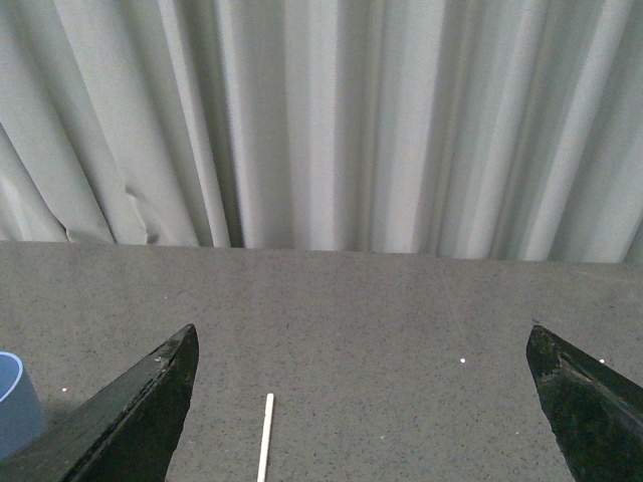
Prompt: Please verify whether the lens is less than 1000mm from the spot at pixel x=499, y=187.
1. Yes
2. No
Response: 1. Yes

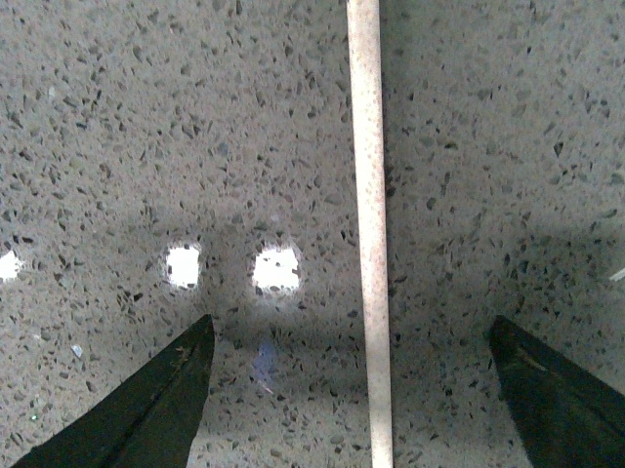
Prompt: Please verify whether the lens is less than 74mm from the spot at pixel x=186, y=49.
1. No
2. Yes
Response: 1. No

